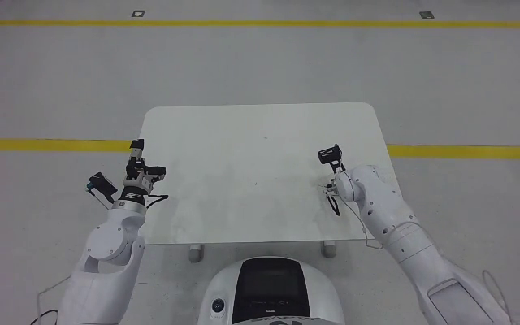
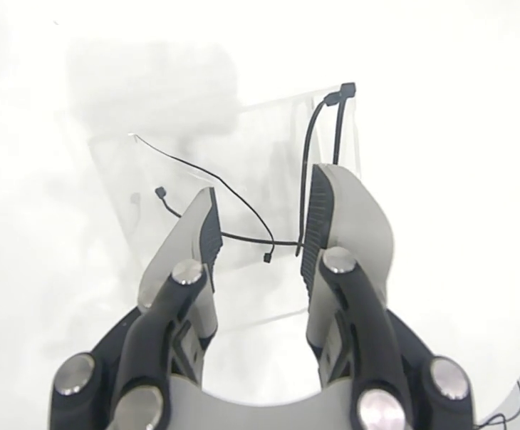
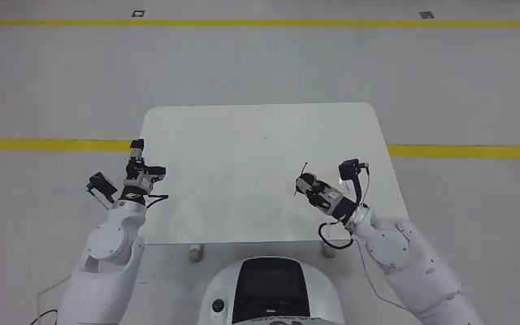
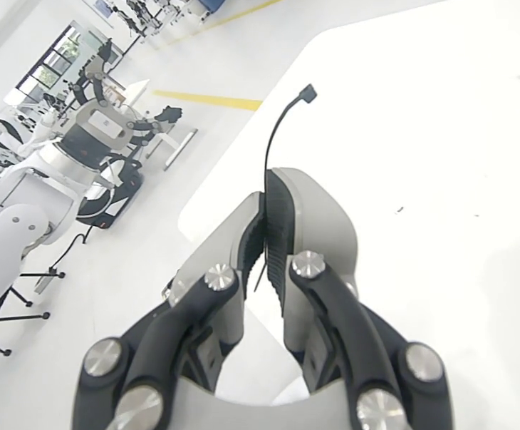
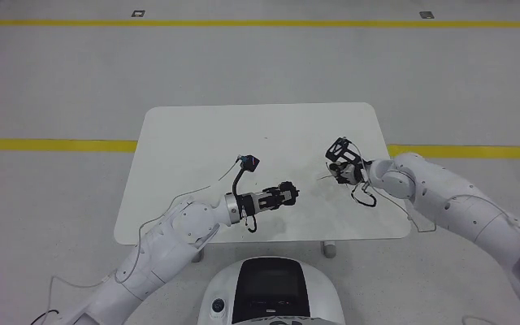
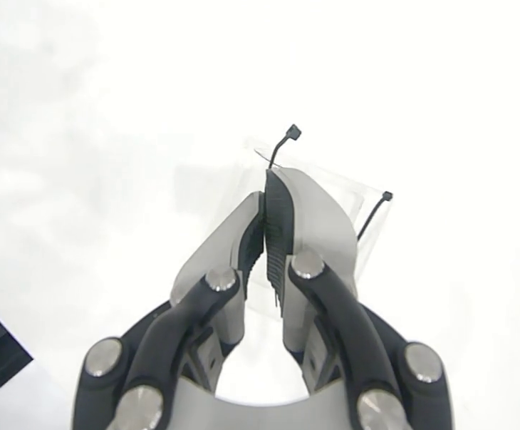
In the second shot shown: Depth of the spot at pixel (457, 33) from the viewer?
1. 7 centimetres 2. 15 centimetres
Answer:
2
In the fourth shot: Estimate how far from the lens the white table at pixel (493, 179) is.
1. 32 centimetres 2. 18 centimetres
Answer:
1
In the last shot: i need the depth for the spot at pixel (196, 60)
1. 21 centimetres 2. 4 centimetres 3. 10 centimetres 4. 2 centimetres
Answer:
1
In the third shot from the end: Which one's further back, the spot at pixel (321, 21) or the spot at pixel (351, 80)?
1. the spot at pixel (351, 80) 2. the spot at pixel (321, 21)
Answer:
2
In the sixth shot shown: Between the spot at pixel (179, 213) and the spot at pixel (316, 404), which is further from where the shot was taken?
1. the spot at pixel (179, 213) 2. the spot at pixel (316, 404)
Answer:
1
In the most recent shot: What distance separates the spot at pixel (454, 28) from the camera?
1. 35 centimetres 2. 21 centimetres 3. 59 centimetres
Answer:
2
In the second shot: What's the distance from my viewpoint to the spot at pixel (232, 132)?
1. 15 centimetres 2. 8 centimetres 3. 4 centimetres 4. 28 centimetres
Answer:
1
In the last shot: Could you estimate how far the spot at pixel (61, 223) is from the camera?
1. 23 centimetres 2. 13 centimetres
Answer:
1
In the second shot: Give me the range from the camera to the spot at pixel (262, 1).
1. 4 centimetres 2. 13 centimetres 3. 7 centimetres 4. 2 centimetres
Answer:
2
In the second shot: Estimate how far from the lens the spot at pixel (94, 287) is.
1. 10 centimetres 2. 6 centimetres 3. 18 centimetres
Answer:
3
